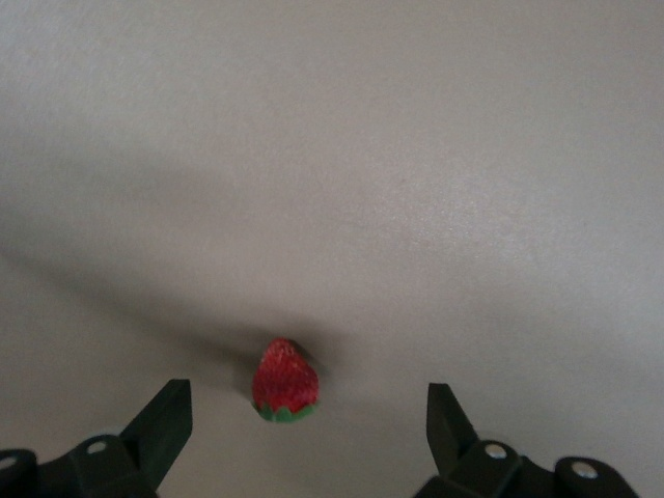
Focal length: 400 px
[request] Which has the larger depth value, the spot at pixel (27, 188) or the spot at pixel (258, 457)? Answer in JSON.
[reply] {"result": "spot at pixel (258, 457)"}
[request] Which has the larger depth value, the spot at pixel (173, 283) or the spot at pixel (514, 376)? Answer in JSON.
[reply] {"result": "spot at pixel (514, 376)"}
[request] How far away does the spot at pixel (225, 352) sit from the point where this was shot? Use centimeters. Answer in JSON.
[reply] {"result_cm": 19.4}
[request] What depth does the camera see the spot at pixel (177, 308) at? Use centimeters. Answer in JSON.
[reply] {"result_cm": 18.8}
